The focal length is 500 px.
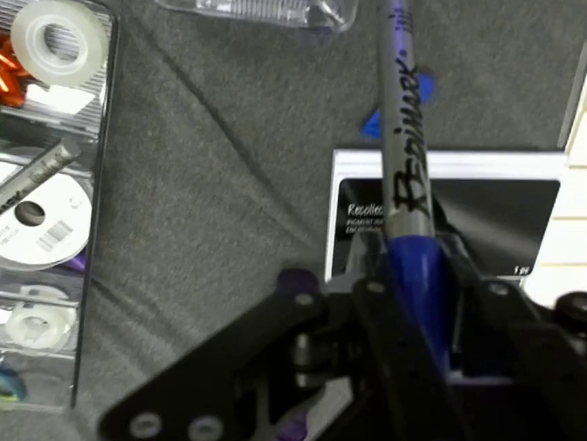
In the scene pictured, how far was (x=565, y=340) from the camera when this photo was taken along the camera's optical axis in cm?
9.7

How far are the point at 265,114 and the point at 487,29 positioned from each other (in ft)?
0.56

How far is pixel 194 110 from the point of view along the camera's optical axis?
0.37 m

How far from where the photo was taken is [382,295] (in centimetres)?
12.3

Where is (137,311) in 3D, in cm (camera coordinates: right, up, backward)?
(-13.5, -7.9, -44.9)

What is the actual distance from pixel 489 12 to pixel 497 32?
0.01 metres

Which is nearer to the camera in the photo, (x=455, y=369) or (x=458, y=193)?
(x=455, y=369)

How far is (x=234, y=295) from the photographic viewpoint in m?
0.45

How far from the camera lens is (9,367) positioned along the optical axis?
0.47m

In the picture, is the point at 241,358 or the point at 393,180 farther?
the point at 393,180

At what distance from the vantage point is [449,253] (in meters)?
0.15

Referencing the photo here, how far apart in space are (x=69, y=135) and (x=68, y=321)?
16.1cm

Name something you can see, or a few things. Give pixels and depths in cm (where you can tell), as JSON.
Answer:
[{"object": "clear compartment tray", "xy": [106, 99]}, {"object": "marker", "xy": [407, 134], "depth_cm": 17.2}]

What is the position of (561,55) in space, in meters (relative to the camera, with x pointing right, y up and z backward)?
(0.199, 0.122, -0.362)

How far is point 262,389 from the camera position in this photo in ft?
0.33

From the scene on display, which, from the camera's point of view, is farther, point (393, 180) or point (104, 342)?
point (104, 342)

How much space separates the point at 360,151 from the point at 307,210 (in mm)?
66

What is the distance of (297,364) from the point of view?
4.66 inches
